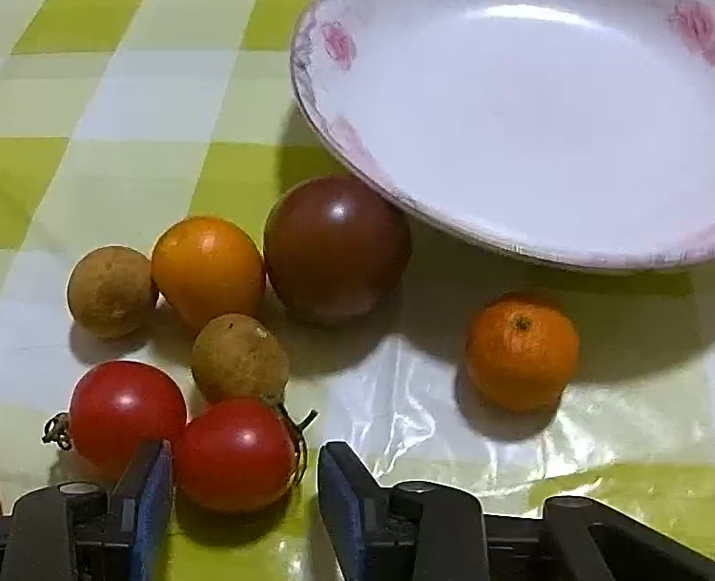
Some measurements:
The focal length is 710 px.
Where in the image can you see an orange fruit?
(x=208, y=271)
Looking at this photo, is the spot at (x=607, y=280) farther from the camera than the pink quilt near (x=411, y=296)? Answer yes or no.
I can't spot any pink quilt.
distance camera the small mandarin near (x=520, y=351)
Round it.
0.17 m.
how far between the spot at (x=447, y=360) and the spot at (x=454, y=296)
Round it.
0.02 m.
Give a pixel on a red tomato, and its distance along the optical axis in metres.
(x=235, y=454), 0.16 m
Is a dark tomato in the frame? Answer yes or no.
Yes.
What's the depth to the spot at (x=50, y=405)? Round it.
0.19 m.
